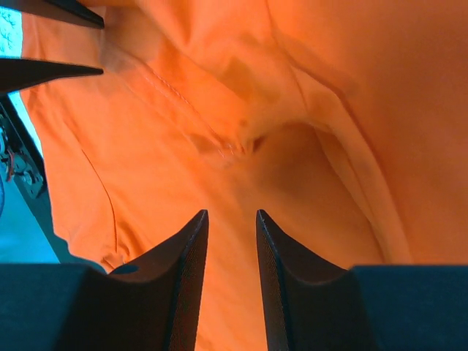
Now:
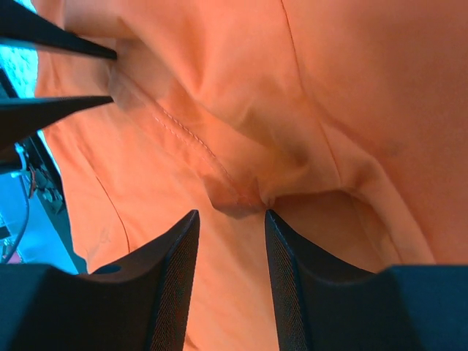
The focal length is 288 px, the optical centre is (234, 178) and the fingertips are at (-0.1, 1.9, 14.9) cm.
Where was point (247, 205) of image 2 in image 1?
[229, 155]
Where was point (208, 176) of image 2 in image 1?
[193, 133]
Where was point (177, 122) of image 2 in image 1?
[165, 83]
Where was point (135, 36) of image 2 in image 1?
[129, 1]
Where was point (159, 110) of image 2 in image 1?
[149, 71]
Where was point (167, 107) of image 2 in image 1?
[156, 68]
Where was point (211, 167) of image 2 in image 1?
[196, 124]
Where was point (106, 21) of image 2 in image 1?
out of view
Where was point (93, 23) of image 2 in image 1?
out of view
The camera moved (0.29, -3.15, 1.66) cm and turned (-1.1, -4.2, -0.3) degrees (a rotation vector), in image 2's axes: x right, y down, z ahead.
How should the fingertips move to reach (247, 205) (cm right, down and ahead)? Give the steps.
In image 1: (229, 155)
Lens distortion: small
Without the rotation = (229, 155) rotated by (1.1, 4.2, 0.3) degrees = (250, 149)
Parallax in y = 149 - 205 = -56 px
Pixels from centre = 149 - 178 = -29 px
Depth = (focal length × move down - pixels from centre × move ahead) / parallax = (288 × (-3.15) - (-29) × 1.66) / (-56) = (-907.2 - (-48.14)) / (-56) = -859.06 / (-56) = 15.3 cm
Right of the camera = (x - centre x) × depth / focal length = (247 - 234) × 15.3 / 288 = 0.7 cm
Down from the camera = (y - centre y) × depth / focal length = (205 - 178) × 15.3 / 288 = 1.4 cm
Offset = (right, down, depth) - fingertips = (0.7, 1.4, 15.3) - (-0.1, 1.9, 14.9) = (0.8, -0.5, 0.4) cm
Would the fingertips close on that exact spot? maybe
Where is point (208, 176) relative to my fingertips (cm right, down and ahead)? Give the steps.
In image 1: (193, 133)
Lens distortion: small
Without the rotation = (193, 133) rotated by (1.1, 4.2, 0.3) degrees = (215, 128)
Parallax in y = 128 - 176 = -48 px
Pixels from centre = 128 - 178 = -50 px
Depth = (focal length × move down - pixels from centre × move ahead) / parallax = (288 × (-3.15) - (-50) × 1.66) / (-48) = (-907.2 - (-83)) / (-48) = -824.2 / (-48) = 17.2 cm
Right of the camera = (x - centre x) × depth / focal length = (208 - 234) × 17.2 / 288 = -1.6 cm
Down from the camera = (y - centre y) × depth / focal length = (176 - 178) × 17.2 / 288 = -0.1 cm
Offset = (right, down, depth) - fingertips = (-1.6, -0.1, 17.2) - (-0.1, 1.9, 14.9) = (-1.5, -2.0, 2.3) cm
Would the fingertips close on that exact spot? no
